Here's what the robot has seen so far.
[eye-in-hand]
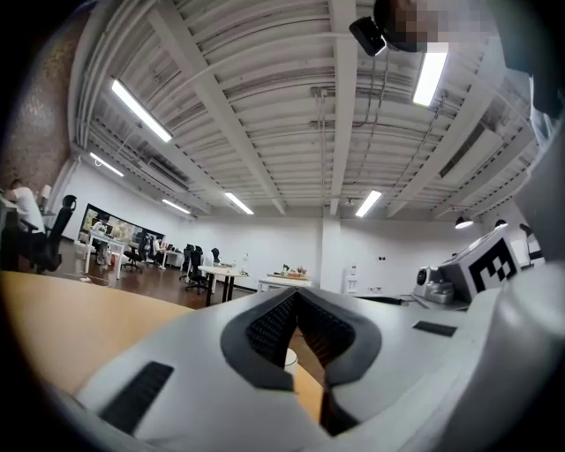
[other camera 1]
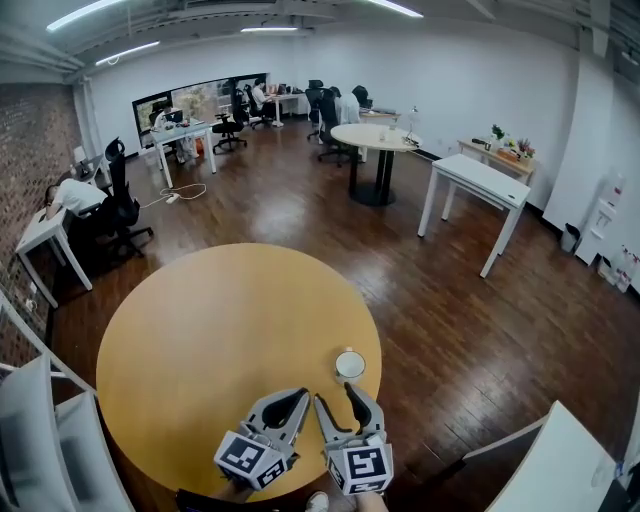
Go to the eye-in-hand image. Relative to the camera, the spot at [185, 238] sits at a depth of 13.5 ft.
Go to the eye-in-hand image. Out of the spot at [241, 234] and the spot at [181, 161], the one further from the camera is the spot at [241, 234].
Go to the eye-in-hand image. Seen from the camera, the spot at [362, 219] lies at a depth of 12.2 ft.
